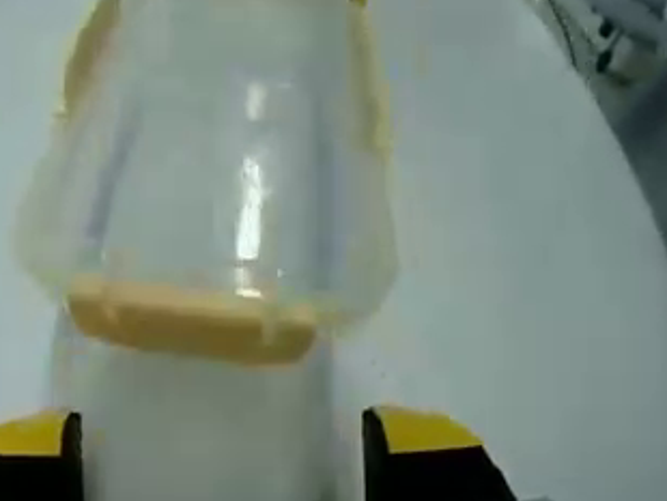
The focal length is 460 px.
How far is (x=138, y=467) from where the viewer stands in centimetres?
14.2

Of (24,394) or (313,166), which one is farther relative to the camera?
(313,166)

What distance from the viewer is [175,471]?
0.475 feet

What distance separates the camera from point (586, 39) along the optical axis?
222.1 centimetres

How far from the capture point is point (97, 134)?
20.7 cm

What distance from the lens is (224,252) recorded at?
0.185m

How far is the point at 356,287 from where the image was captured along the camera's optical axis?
199 millimetres

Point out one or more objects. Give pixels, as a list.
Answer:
- clear container (214, 168)

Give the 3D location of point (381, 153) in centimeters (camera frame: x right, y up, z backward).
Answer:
(2.7, 5.1, -24.3)

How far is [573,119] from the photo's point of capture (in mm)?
320

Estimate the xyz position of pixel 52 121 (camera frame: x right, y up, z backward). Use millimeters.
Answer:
(-149, 69, -204)

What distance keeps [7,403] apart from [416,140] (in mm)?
245

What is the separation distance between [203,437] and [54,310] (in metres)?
0.080

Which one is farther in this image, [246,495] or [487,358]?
[487,358]

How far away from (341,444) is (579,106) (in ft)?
1.074

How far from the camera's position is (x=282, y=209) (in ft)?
0.665

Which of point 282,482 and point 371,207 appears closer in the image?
point 282,482

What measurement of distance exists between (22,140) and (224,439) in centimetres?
18.3
